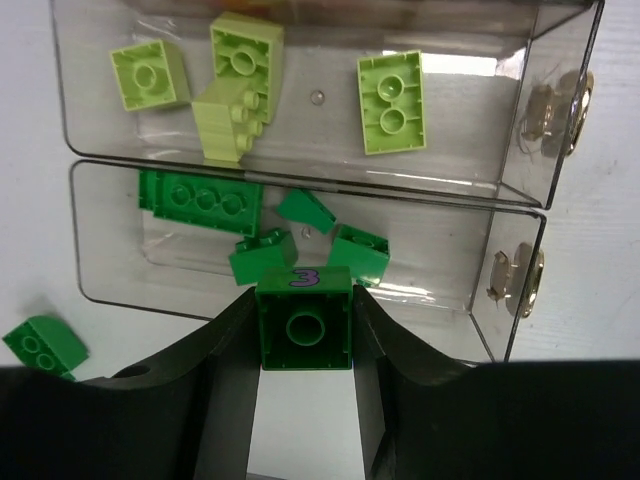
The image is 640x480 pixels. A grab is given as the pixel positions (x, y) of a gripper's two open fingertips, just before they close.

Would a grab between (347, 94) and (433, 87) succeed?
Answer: Yes

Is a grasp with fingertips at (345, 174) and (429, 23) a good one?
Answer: No

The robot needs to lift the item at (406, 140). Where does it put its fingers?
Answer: [[341, 112], [441, 100]]

